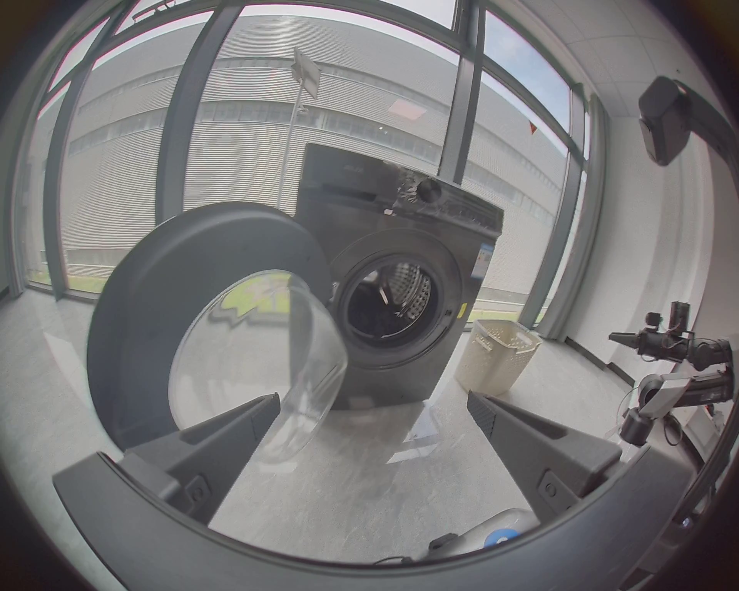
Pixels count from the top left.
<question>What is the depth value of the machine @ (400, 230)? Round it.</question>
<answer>approx. 47 cm</answer>
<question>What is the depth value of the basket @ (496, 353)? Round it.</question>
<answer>approx. 77 cm</answer>
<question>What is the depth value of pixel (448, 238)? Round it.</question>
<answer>approx. 51 cm</answer>
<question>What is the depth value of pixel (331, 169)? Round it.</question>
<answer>approx. 37 cm</answer>
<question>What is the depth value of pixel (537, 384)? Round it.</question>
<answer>approx. 101 cm</answer>
